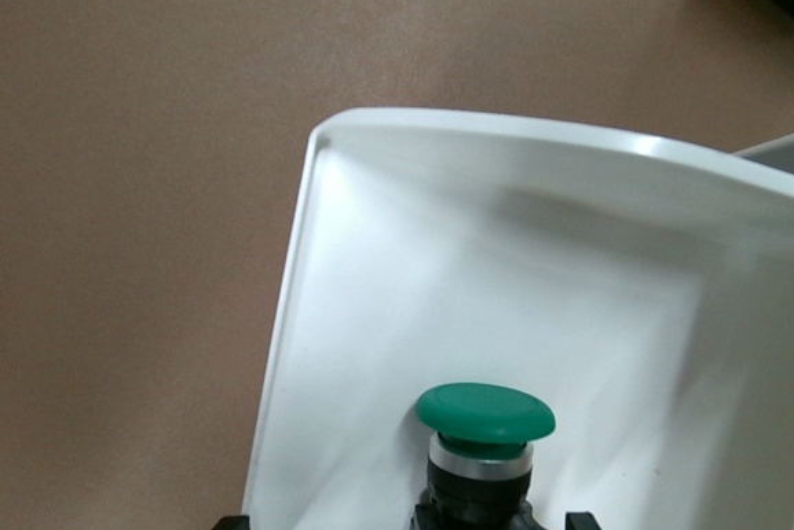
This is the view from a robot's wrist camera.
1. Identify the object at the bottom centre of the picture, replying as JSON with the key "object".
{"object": "push button"}
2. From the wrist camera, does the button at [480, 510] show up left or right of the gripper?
right
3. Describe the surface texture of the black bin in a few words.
The bin is white, not black; it looks smooth.
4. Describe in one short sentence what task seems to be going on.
The gripper seems to be picking up an item from a bin or placing it there.
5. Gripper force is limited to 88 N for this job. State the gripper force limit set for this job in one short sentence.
The gripper force limit is 88 N.
